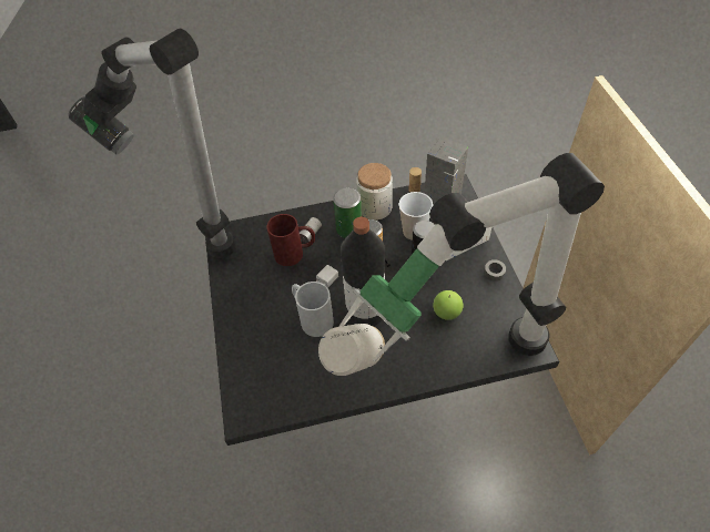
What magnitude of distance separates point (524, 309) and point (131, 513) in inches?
55.50

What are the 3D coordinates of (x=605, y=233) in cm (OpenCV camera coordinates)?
(66.1, -8.7, 151.9)

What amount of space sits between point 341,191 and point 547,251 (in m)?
0.570

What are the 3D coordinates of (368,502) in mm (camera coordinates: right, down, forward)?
(44, 756, 1833)

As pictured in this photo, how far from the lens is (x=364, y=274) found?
1.130m

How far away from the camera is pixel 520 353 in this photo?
1.236 metres

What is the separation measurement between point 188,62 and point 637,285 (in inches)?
45.30

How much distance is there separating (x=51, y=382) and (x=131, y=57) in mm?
1516

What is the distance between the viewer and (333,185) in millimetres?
2677

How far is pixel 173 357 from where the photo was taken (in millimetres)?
2174

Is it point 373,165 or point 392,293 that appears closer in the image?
point 392,293

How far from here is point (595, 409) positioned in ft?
5.858

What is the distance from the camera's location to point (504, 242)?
243.6cm

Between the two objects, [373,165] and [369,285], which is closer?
[369,285]

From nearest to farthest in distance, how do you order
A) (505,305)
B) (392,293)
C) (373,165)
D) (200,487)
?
(392,293) → (505,305) → (373,165) → (200,487)

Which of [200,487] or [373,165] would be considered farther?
[200,487]

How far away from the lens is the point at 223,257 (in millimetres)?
1427

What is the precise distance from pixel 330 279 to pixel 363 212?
0.223 metres

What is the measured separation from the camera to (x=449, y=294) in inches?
49.95

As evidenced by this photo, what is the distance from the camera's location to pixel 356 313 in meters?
1.253

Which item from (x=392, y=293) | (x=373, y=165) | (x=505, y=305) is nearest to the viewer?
(x=392, y=293)

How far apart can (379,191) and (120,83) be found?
0.626m

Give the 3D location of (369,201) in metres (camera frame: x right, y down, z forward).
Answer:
(0.037, -0.161, 1.423)
